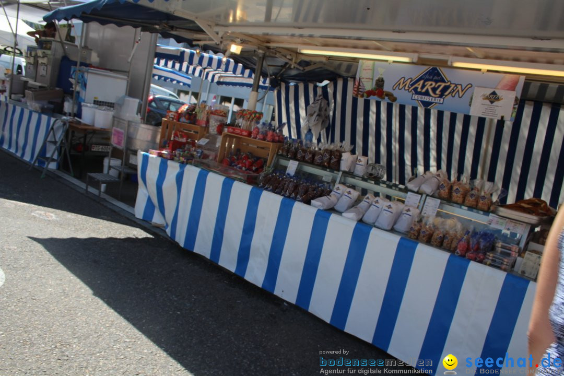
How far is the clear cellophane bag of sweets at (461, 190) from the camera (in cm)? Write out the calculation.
Opposite edges: (463, 176), (461, 204)
Real size: about 26.1 cm
Size in the image = sqrt((463 - 461)^2 + (204 - 176)^2) = 28 px
Focal length: about 430 px
Distance from the camera = focal length * real size / size in the image = 430 * 26.1 / 28 = 400.8 cm
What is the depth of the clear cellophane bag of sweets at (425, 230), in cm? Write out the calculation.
Opposite edges: (430, 217), (424, 243)
Real size: about 22.6 cm
Size in the image = sqrt((430 - 424)^2 + (243 - 217)^2) = 27 px
Distance from the camera = focal length * real size / size in the image = 430 * 22.6 / 27 = 359.9 cm
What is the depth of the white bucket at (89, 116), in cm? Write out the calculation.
Opposite edges: (88, 104), (88, 124)
Real size: about 36.2 cm
Size in the image = 124 - 104 = 20 px
Distance from the camera = focal length * real size / size in the image = 430 * 36.2 / 20 = 778.3 cm
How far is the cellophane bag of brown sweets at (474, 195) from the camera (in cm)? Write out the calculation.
Opposite edges: (478, 179), (470, 207)
Real size: about 26.0 cm
Size in the image = sqrt((478 - 470)^2 + (207 - 179)^2) = 29 px
Distance from the camera = focal length * real size / size in the image = 430 * 26.0 / 29 = 385.5 cm
